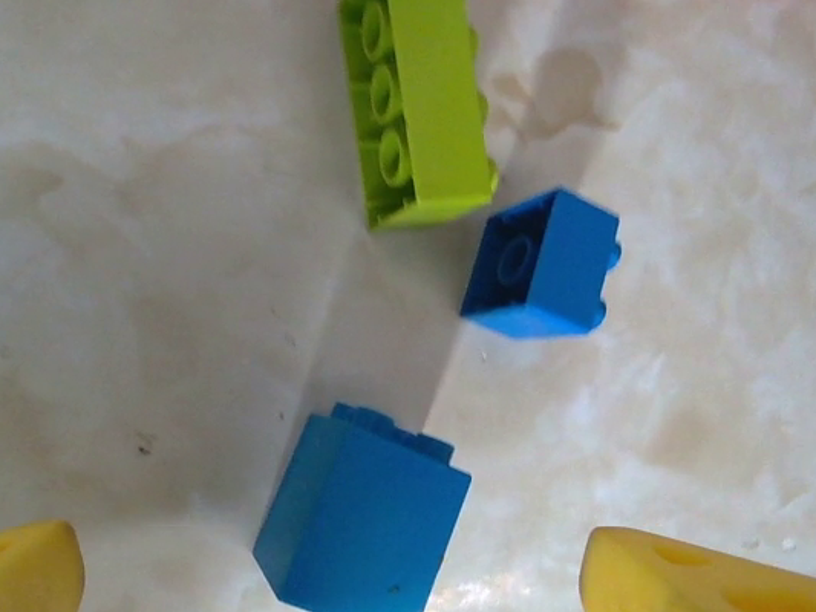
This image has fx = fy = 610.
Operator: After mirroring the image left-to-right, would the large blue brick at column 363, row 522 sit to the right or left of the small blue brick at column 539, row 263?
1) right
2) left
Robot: 1
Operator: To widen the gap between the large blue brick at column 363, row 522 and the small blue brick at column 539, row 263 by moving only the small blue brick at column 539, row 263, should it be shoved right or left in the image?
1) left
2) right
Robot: 2
